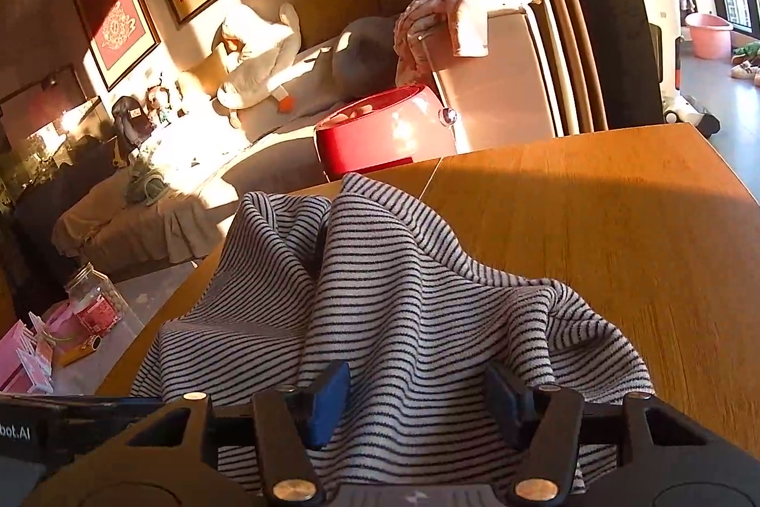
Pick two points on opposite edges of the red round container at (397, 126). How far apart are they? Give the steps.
Real size ≈ 24.1 cm
Edges: (316, 144), (450, 115)
Size in pixels = √((450 - 316)² + (144 - 115)²) = 137 px
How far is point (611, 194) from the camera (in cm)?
27.1
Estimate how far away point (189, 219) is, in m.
1.302
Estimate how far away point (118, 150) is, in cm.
212.3
